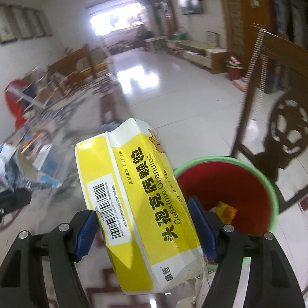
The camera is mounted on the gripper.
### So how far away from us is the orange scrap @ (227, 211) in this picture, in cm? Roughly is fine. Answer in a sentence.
The z-distance from the camera to the orange scrap @ (227, 211) is 38 cm.

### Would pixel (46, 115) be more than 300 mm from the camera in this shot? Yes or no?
Yes

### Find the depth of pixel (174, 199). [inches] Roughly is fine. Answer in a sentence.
In camera coordinates, pixel (174, 199) has a depth of 3 in.

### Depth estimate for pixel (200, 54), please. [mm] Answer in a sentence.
Along the camera's viewing axis, pixel (200, 54) is 2090 mm out.

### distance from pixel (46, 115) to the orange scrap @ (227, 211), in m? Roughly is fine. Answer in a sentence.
The segment joining pixel (46, 115) and the orange scrap @ (227, 211) has a length of 0.82 m.

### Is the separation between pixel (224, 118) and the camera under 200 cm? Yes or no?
Yes

